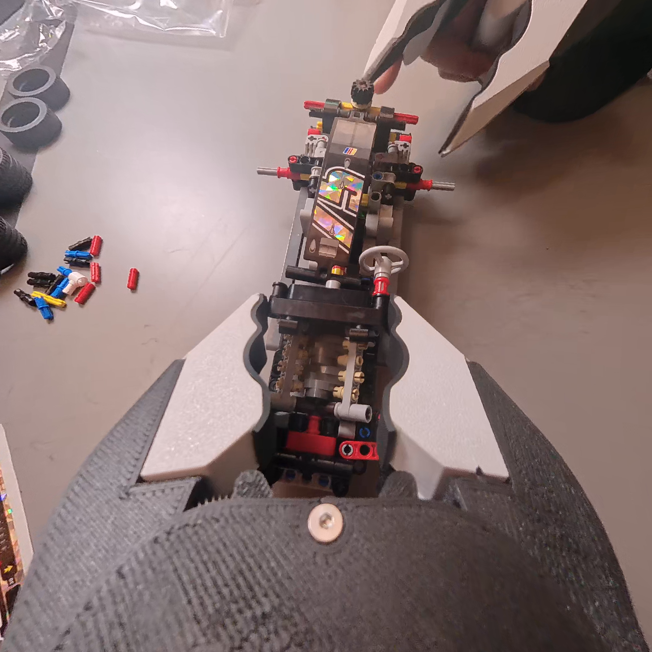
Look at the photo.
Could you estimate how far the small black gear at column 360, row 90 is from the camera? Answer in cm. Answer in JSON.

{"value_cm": 16.1}

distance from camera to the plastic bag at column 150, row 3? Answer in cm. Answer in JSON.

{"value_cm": 30.1}

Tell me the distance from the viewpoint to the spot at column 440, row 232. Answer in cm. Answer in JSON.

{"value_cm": 22.2}

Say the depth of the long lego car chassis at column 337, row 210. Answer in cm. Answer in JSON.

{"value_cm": 14.7}

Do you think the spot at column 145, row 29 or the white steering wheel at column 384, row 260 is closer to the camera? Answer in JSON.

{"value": "white steering wheel at column 384, row 260"}

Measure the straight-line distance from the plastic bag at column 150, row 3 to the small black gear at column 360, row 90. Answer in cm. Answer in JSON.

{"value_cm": 31.8}

